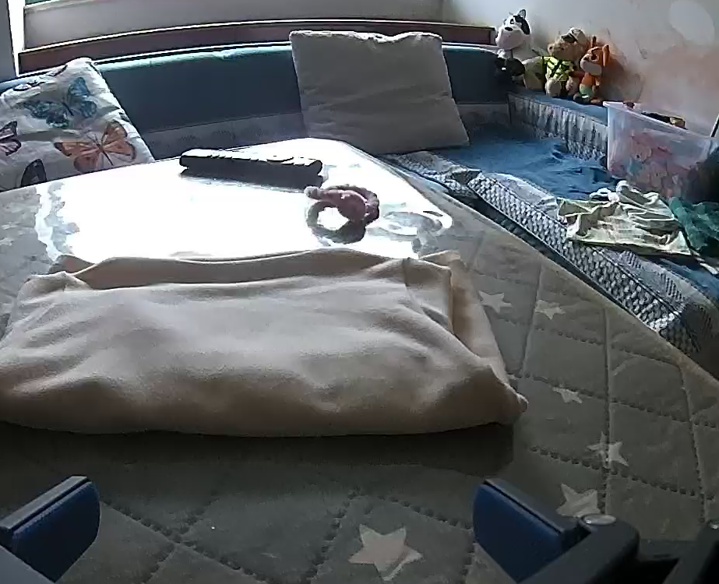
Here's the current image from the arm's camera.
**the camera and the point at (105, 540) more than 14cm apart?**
yes

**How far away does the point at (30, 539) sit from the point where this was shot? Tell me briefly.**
Along the camera's viewing axis, the point at (30, 539) is 8.5cm out.

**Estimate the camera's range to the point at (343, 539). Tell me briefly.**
The camera is separated from the point at (343, 539) by 20.1cm.

